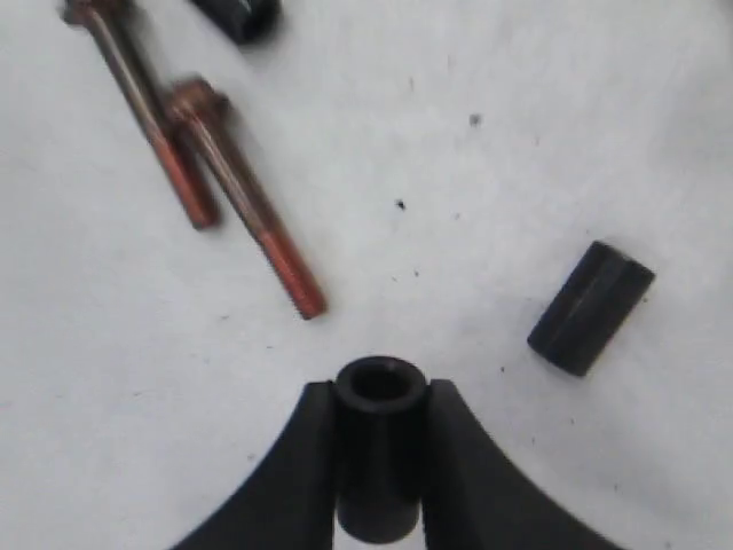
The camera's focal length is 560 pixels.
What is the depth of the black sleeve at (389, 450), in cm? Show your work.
Actual size ≈ 1.5 cm
Edge pixels: (341, 450), (420, 450)
Size in the image = 420 - 341 = 79 px
Depth = focal length × actual size / size in the image = 560 × 1.5 / 79 = 10.6 cm
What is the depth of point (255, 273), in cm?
19.0
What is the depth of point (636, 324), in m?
0.17
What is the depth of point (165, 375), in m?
0.20
